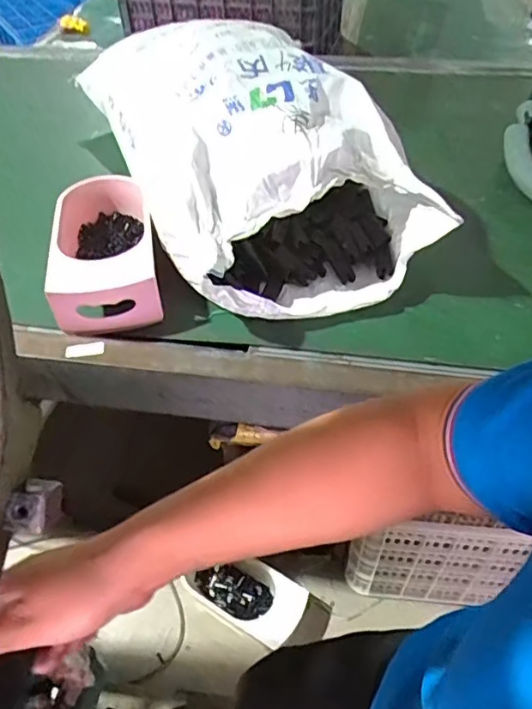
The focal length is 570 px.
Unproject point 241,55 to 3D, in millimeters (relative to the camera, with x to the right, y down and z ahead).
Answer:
(-37, -451, 853)

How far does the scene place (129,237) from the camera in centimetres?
97.8

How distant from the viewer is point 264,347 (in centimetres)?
80.0

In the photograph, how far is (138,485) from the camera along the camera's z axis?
151.1 centimetres

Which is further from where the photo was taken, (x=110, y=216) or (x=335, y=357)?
(x=110, y=216)

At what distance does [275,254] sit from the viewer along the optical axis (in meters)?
0.884

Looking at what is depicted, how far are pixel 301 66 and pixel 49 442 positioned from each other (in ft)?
3.522

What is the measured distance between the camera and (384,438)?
0.355 metres

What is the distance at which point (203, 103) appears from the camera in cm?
78.3

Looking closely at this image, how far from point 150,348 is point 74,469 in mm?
843

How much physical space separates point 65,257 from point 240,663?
0.955 meters

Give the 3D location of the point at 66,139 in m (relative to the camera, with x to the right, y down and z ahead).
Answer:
(-0.457, -0.493, 1.297)

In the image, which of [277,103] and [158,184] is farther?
[158,184]

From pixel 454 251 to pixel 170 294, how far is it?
0.499m

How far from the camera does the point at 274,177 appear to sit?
2.477 feet

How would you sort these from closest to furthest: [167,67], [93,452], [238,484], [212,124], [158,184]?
[238,484] → [212,124] → [158,184] → [167,67] → [93,452]

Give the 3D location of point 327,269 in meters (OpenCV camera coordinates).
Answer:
(0.098, -0.136, 0.900)

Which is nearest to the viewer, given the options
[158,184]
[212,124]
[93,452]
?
[212,124]

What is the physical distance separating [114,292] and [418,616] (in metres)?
1.078

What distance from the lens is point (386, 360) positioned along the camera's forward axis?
30.48 inches

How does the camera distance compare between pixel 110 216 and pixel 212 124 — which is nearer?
pixel 212 124

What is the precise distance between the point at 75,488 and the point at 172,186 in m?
1.018

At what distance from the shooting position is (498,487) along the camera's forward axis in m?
0.303
